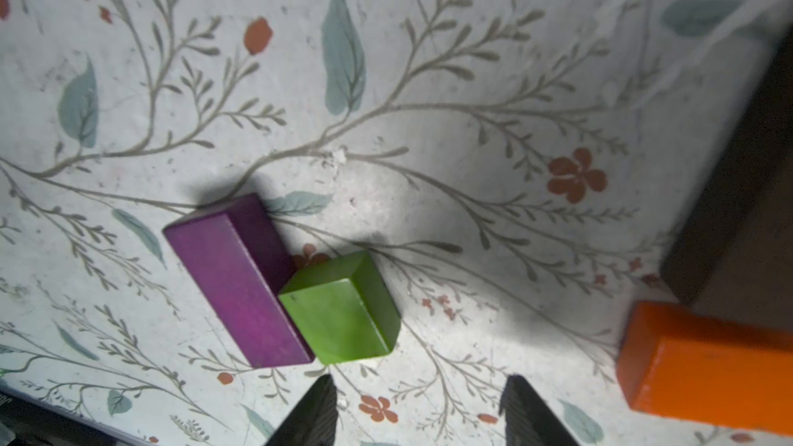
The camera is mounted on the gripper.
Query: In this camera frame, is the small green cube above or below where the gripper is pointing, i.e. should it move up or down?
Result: Up.
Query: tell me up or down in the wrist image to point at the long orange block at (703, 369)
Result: Up.
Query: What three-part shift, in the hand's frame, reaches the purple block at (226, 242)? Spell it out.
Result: Sixty-one millimetres to the left, then forty millimetres up, then seventeen millimetres forward.
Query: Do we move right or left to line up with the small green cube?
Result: Left.
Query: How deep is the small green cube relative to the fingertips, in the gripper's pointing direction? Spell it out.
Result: Twelve millimetres.
